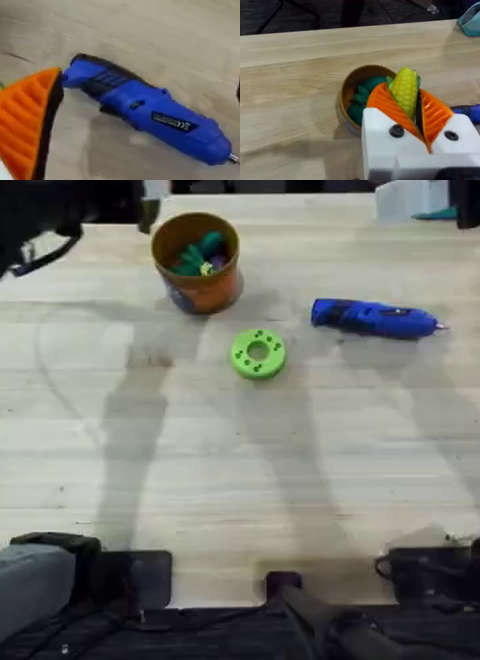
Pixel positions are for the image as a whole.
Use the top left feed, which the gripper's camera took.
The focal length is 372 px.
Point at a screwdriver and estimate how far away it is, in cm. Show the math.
Location: (142, 109)
Edge pixels: (68, 66), (233, 152)
Size in pixels = √((233 - 68)² + (152 - 66)²) = 186 px
Actual size ≈ 20.0 cm
Depth = focal length × actual size / size in pixels = 372 × 20.0 / 186 = 40.0 cm
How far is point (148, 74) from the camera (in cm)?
44.6
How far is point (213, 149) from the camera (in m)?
0.392
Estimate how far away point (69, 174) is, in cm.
41.7
